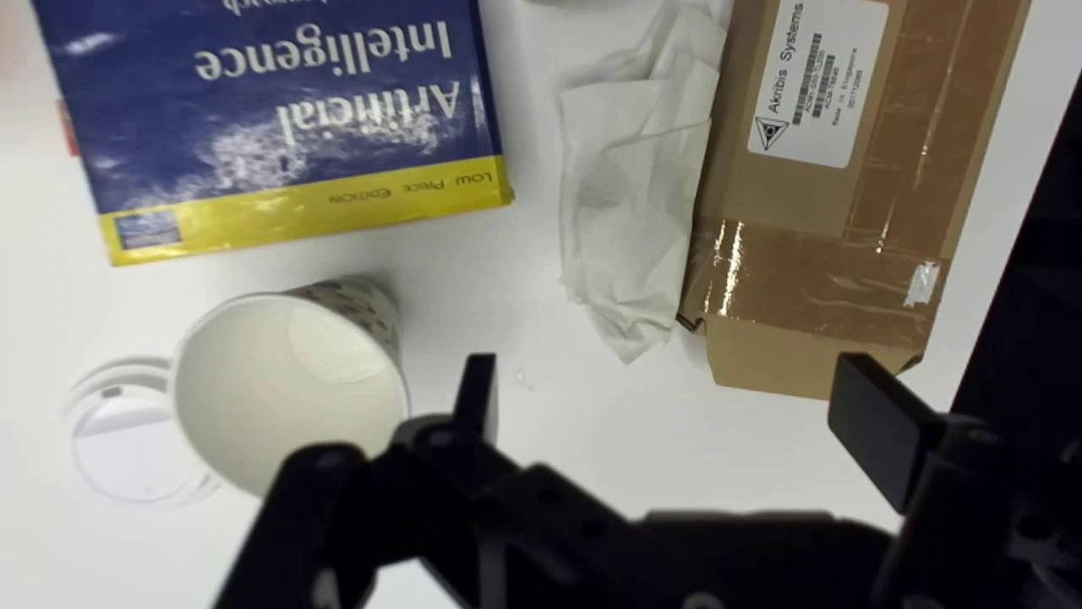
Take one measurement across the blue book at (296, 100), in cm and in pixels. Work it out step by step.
True size ≈ 18.0 cm
Endpoints: (74, 133), (487, 72)
Apparent size = √((487 - 74)² + (133 - 72)²) = 417 px
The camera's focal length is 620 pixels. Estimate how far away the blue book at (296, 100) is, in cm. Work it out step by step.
Distance from the camera = focal length × true size / apparent size = 620 × 18.0 / 417 = 26.8 cm
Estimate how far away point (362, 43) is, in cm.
27.6
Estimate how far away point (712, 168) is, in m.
0.333
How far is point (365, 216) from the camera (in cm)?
29.3
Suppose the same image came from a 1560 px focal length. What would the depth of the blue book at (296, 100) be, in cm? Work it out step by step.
Distance from the camera = focal length × true size / apparent size = 1560 × 18.0 / 417 = 67.3 cm
